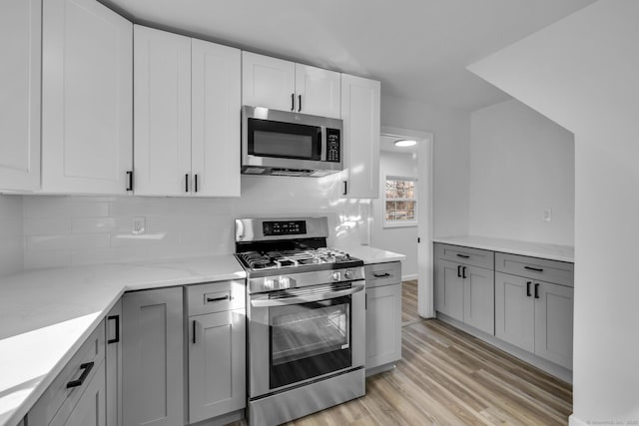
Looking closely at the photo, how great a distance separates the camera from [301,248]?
2.45 metres

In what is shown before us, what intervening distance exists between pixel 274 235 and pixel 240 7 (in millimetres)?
1491

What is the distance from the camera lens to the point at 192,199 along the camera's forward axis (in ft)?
7.23

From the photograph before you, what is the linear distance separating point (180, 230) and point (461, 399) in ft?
7.52

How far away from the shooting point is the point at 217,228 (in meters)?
2.27

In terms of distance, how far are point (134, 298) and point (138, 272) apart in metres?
0.25

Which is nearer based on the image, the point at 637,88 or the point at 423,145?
the point at 637,88

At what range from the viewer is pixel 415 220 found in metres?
5.47

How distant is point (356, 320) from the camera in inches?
81.4

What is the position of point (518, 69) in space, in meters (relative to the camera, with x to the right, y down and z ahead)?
(1.37, -0.99, 2.07)

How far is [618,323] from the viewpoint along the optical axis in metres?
1.56

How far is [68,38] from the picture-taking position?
148cm

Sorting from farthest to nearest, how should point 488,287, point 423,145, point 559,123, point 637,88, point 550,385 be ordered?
point 423,145
point 488,287
point 550,385
point 559,123
point 637,88

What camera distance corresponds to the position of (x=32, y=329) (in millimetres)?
963

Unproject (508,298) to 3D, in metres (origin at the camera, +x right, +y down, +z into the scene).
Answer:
(1.67, 0.76, 2.65)

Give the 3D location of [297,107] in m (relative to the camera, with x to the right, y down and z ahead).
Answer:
(-0.17, -0.79, 2.23)

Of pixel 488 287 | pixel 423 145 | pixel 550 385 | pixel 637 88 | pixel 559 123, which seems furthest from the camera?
pixel 423 145

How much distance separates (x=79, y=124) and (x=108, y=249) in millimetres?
838

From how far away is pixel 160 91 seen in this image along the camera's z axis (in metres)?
1.83

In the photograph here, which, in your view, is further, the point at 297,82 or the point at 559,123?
the point at 297,82

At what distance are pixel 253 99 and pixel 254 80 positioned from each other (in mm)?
132

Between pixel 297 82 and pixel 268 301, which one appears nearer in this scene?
pixel 268 301

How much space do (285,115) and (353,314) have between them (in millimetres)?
1469
